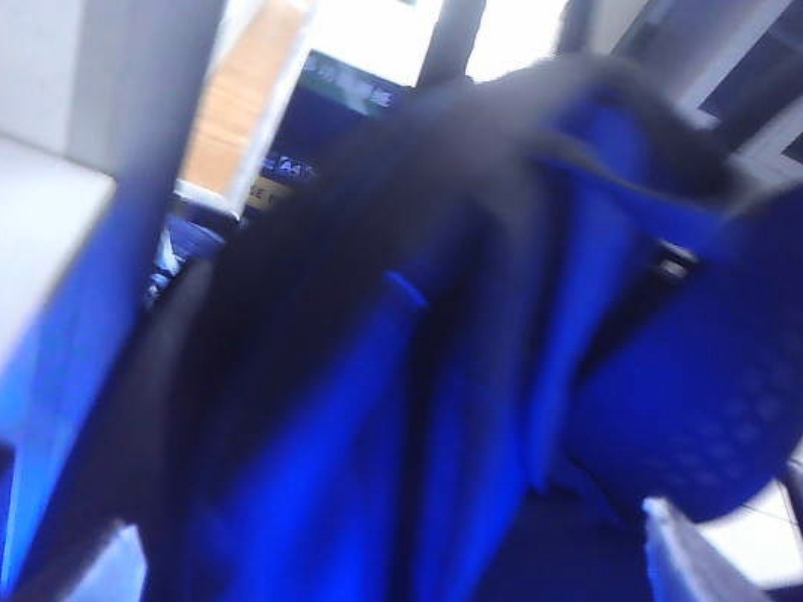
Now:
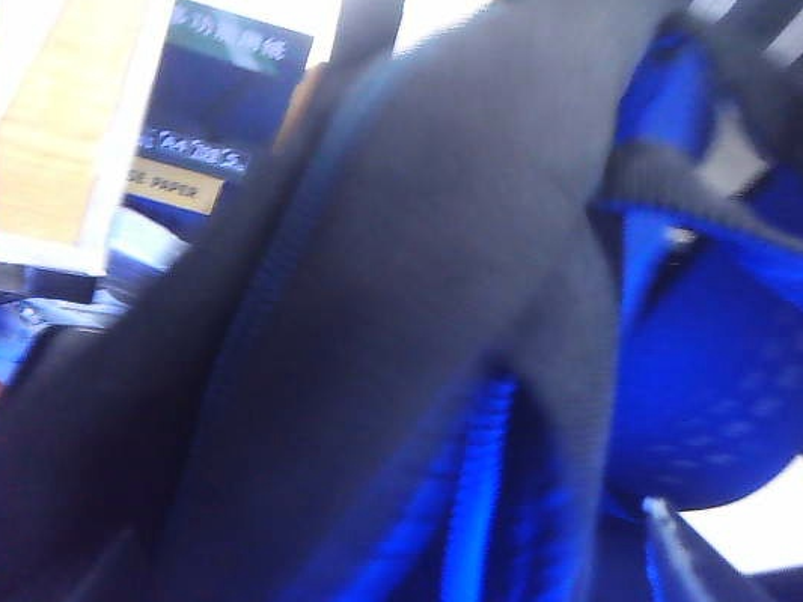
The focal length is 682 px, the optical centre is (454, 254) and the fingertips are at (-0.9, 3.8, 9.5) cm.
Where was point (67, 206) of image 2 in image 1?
[221, 170]
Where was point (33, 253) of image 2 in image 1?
[199, 195]
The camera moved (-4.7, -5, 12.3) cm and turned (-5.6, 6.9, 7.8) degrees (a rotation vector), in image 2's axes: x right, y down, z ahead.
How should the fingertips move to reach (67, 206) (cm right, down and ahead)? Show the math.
Match in image 1: (221, 170)
Lens distortion: small
With the camera's turn undone = (221, 170) rotated by (5.6, -6.9, -7.8) degrees = (106, 136)
Disparity in y = 136 - 206 = -70 px
Pixels from centre = 136 - 254 = -118 px
Depth = (focal length * move down - pixels from centre * move ahead) / disparity = (682 * (-5) - (-118) * 12.3) / (-70) = (-3410 - (-1451.4)) / (-70) = -1958.6 / (-70) = 28.0 cm
Right of the camera = (x - centre x) * depth / focal length = (67 - 454) * 28.0 / 682 = -15.9 cm
Down from the camera = (y - centre y) * depth / focal length = (206 - 254) * 28.0 / 682 = -2.0 cm
From the fingertips = (right, down, depth) - fingertips = (-15.9, -2.0, 28.0) - (-0.9, 3.8, 9.5) = (-15.0, -5.8, 18.5) cm
Would closing now pinch that exact spot? no
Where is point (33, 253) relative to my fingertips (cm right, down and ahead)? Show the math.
Match in image 1: (199, 195)
Lens distortion: small
With the camera's turn undone = (199, 195) rotated by (5.6, -6.9, -7.8) degrees = (86, 166)
Disparity in y = 166 - 253 = -87 px
Pixels from centre = 166 - 254 = -88 px
Depth = (focal length * move down - pixels from centre * move ahead) / disparity = (682 * (-5) - (-88) * 12.3) / (-87) = (-3410 - (-1082.4)) / (-87) = -2327.6 / (-87) = 26.8 cm
Right of the camera = (x - centre x) * depth / focal length = (33 - 454) * 26.8 / 682 = -16.5 cm
Down from the camera = (y - centre y) * depth / focal length = (253 - 254) * 26.8 / 682 = 0.0 cm
From the fingertips = (right, down, depth) - fingertips = (-16.5, 0.0, 26.8) - (-0.9, 3.8, 9.5) = (-15.6, -3.8, 17.3) cm
Would closing now pinch that exact spot? no
